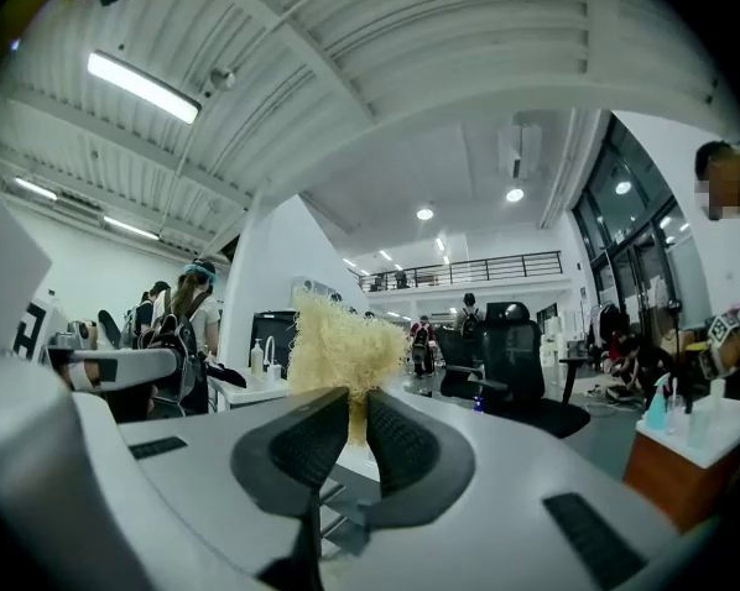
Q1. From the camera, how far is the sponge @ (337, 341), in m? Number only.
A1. 0.100

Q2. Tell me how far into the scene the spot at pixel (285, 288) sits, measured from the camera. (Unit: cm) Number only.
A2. 296.2

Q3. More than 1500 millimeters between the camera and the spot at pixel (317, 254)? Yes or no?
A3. Yes

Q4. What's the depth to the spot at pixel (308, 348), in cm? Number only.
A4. 11.4

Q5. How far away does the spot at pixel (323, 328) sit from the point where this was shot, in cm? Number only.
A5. 10.9

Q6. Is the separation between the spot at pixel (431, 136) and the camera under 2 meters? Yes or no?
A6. No

